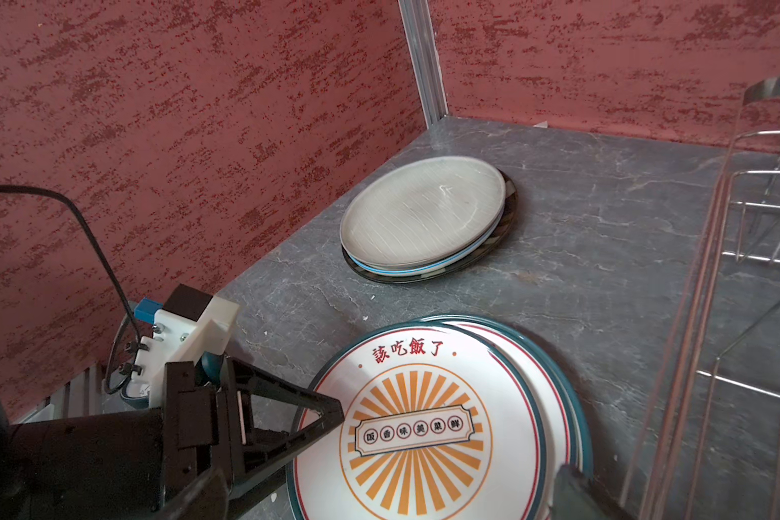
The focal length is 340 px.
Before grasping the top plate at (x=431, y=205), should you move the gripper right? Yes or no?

yes

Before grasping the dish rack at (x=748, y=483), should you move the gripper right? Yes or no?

yes

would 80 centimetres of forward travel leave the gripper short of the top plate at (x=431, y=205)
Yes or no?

no

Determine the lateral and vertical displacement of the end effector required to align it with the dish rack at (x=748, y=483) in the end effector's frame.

right by 21.4 centimetres, down by 9.3 centimetres

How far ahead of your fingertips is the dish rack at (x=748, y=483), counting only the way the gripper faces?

about 6.7 centimetres

